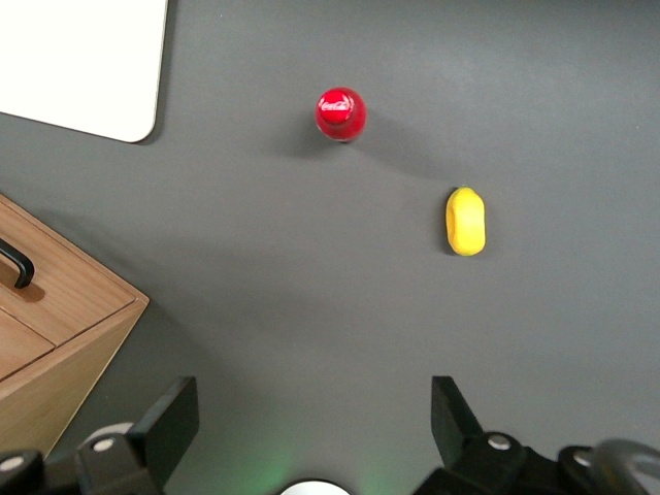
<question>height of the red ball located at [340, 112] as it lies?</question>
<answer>I'd say 7 in.</answer>
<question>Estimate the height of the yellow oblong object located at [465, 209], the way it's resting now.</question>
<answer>It's 2 in tall.</answer>
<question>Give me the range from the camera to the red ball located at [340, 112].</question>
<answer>I'd say 13 in.</answer>
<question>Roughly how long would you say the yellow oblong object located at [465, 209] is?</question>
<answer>It's 3 in long.</answer>
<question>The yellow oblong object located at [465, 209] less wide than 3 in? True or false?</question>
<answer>true</answer>
